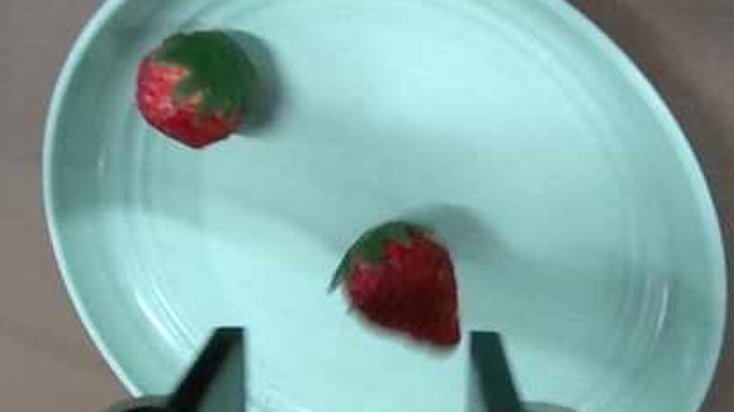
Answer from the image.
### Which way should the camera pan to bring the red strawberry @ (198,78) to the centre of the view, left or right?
left

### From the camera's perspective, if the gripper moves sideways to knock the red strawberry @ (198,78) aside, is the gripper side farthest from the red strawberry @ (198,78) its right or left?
right

